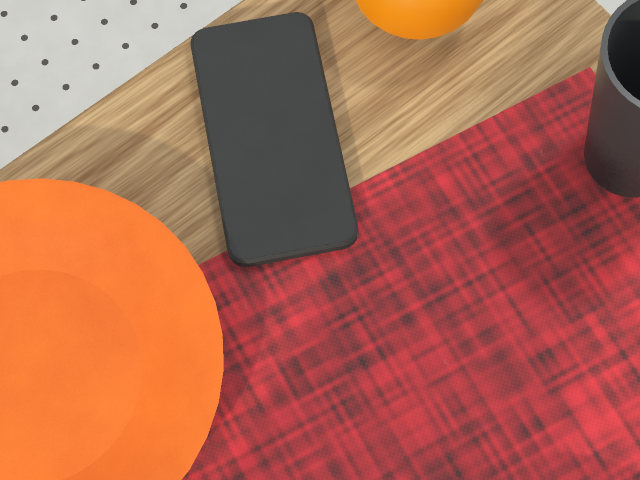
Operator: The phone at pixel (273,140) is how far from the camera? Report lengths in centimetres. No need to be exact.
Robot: 71 centimeters.
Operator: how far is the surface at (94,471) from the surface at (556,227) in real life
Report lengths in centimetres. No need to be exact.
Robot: roughly 27 centimeters
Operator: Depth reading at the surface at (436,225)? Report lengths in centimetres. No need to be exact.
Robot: I'd say 70 centimeters.
